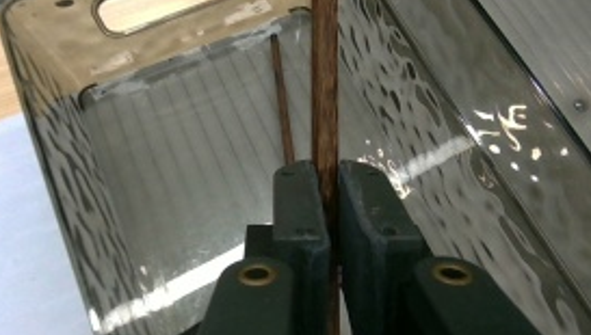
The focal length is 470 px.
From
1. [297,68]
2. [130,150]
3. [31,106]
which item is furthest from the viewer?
[297,68]

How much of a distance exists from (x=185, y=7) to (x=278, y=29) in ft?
0.192

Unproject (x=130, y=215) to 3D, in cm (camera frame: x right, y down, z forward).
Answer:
(-8.5, 2.4, 23.9)

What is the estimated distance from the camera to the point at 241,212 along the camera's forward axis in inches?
9.46

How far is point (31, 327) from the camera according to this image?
22.1cm

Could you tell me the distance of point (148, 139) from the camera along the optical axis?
254 mm

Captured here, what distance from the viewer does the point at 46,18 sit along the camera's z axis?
8.35 inches

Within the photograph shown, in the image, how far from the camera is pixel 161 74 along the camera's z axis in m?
0.268

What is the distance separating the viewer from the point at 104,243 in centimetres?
19.9

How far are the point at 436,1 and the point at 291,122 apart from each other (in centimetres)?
9.5

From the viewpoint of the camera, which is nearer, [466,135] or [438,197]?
[466,135]

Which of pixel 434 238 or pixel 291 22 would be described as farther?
pixel 291 22

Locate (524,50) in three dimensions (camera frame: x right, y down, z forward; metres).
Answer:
(0.138, -0.071, 0.284)

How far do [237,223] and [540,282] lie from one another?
13.7cm

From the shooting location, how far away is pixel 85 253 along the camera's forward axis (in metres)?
0.168

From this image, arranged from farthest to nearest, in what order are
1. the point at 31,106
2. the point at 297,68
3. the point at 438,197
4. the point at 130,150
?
the point at 297,68 > the point at 130,150 > the point at 438,197 > the point at 31,106

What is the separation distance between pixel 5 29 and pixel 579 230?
25.5 cm

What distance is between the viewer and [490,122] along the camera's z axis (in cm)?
22.5

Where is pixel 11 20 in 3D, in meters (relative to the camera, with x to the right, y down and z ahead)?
(-0.124, -0.064, 0.200)

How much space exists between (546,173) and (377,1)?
0.105 meters

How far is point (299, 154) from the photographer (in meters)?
0.253

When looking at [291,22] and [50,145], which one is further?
[291,22]

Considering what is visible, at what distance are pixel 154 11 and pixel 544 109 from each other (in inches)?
7.50
